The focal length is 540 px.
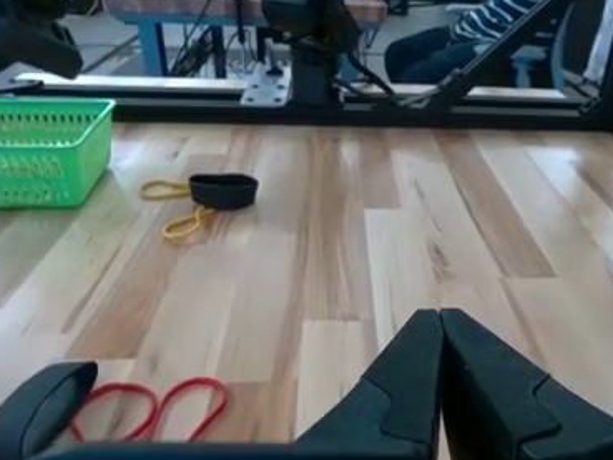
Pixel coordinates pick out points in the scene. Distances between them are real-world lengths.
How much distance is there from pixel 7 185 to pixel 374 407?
44.5cm

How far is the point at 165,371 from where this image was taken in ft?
0.973

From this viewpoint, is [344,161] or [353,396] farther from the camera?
[344,161]

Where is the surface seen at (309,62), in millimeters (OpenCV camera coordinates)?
(6, -185, 606)

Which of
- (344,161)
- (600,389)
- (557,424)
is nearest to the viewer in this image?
(557,424)

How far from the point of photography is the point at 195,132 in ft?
2.006

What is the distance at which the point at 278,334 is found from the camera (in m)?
0.319

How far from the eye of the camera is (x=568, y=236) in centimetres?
40.1

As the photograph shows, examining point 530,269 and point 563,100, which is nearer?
point 530,269

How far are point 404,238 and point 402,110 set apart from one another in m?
0.255

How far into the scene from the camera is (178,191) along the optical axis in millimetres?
485

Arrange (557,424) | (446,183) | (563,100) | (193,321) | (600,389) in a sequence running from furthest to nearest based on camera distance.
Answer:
(563,100) > (446,183) > (193,321) > (600,389) > (557,424)

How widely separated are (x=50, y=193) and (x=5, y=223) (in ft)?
0.122

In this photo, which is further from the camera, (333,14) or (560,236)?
(333,14)

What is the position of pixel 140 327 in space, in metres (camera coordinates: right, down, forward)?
(-0.094, 0.057, 0.329)

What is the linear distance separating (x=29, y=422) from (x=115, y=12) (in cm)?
156.1

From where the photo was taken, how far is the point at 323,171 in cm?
51.7

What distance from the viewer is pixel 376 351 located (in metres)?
0.302

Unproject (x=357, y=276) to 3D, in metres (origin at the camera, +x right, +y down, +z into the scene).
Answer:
(0.036, 0.032, 0.366)

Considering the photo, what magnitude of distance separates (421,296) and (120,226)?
0.774ft

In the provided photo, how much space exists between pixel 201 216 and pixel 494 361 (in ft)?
1.266

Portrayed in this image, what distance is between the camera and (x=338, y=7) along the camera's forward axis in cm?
56.9

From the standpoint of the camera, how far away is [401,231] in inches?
16.39
